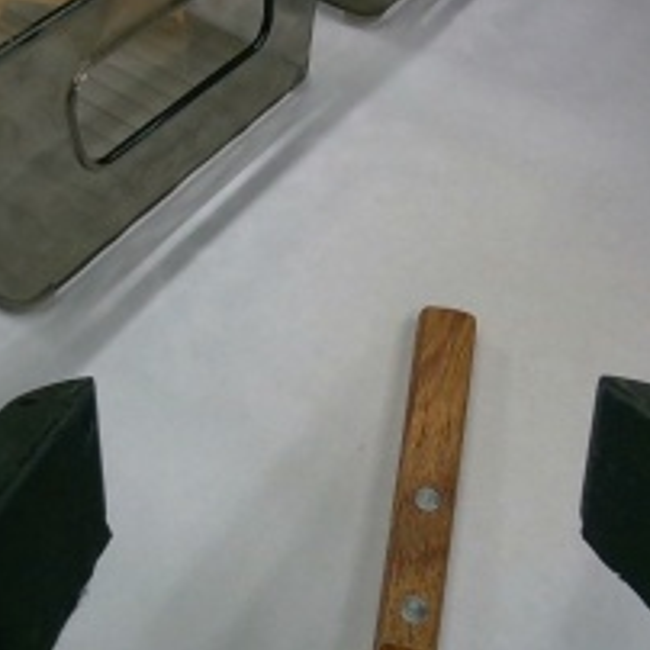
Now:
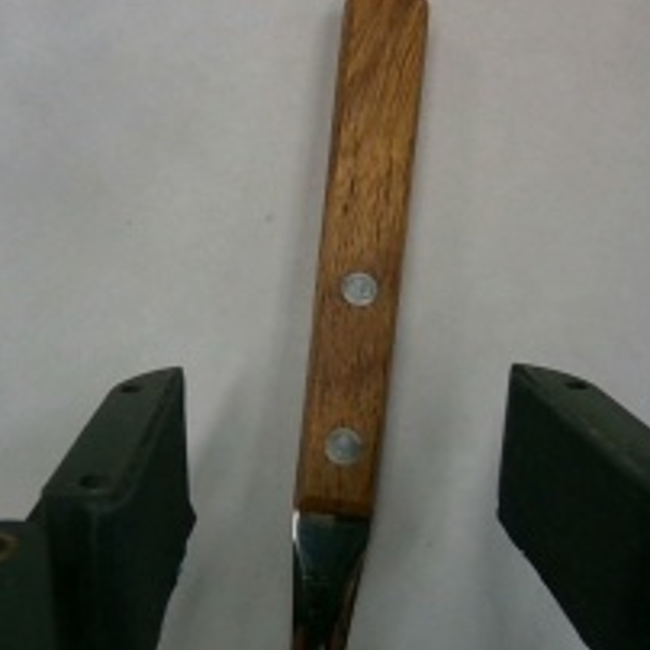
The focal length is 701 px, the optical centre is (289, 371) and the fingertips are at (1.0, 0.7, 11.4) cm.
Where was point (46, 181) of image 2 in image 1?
[208, 407]
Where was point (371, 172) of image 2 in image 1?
[436, 422]
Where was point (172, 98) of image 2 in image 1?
[298, 362]
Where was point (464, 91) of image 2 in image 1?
[500, 377]
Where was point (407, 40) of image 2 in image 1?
[462, 340]
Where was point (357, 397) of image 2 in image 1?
[424, 574]
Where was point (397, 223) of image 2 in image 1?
[454, 457]
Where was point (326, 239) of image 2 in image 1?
[403, 464]
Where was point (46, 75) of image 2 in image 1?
[215, 340]
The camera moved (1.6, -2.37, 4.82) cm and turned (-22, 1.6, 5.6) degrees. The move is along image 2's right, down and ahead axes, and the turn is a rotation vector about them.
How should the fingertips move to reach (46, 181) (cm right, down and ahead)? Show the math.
Same point in image 1: (208, 407)
Lens distortion: small
Without the rotation = (208, 407) rotated by (22, -1.6, -5.6) degrees = (173, 138)
Shift in x = 173 - 46 = 127 px
Pixels from centre = 173 - 289 = -116 px
Depth = (focal length * move right - pixels from centre * move ahead) / shift = (701 * 1.6 - (-116) * 4.82) / 127 = (1121.6 - (-559.12)) / 127 = 1680.72 / 127 = 13.2 cm
Right of the camera = (x - centre x) * depth / focal length = (46 - 289) * 13.2 / 701 = -4.6 cm
Down from the camera = (y - centre y) * depth / focal length = (181 - 371) * 13.2 / 701 = -3.6 cm
From the fingertips = (right, down, depth) - fingertips = (-4.6, -3.6, 13.2) - (1.0, 0.7, 11.4) = (-5.6, -4.3, 1.8) cm
Between the fingers? no
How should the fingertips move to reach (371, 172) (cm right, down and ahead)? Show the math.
Same point in image 1: (436, 422)
Lens distortion: small
Without the rotation = (436, 422) rotated by (22, -1.6, -5.6) degrees = (413, 132)
Shift in x = 413 - 371 = 42 px
Pixels from centre = 413 - 289 = 124 px
Depth = (focal length * move right - pixels from centre * move ahead) / shift = (701 * 1.6 - 124 * 4.82) / 42 = (1121.6 - 597.68) / 42 = 523.92 / 42 = 12.5 cm
Right of the camera = (x - centre x) * depth / focal length = (371 - 289) * 12.5 / 701 = 1.5 cm
Down from the camera = (y - centre y) * depth / focal length = (172 - 371) * 12.5 / 701 = -3.5 cm
From the fingertips = (right, down, depth) - fingertips = (1.5, -3.5, 12.5) - (1.0, 0.7, 11.4) = (0.5, -4.2, 1.1) cm
Between the fingers? no
